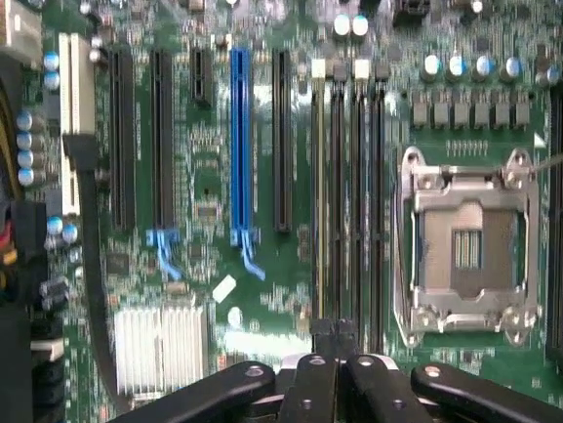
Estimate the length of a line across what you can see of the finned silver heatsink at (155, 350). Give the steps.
True size ≈ 4.5 cm
Endpoints: (115, 352), (206, 348)
Size in the image = √((206 - 115)² + (352 - 348)²) = 91 px
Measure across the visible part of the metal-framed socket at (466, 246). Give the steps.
True size ≈ 8.5 cm
Endpoints: (466, 166), (466, 330)
Size in the image = 330 - 166 = 164 px
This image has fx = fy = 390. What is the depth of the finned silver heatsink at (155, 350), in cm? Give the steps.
Distance = focal length · true size / size in the image = 390 · 4.5 / 91 = 19.3 cm
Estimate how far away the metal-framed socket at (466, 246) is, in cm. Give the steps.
Distance = focal length · true size / size in the image = 390 · 8.5 / 164 = 20.2 cm
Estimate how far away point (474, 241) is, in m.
0.20
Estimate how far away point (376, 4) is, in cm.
19.7
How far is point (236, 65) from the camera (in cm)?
19.0
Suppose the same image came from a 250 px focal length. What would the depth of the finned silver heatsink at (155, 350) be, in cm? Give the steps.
Distance = focal length · true size / size in the image = 250 · 4.5 / 91 = 12.4 cm
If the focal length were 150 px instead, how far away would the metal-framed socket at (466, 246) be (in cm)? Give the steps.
Distance = focal length · true size / size in the image = 150 · 8.5 / 164 = 7.8 cm
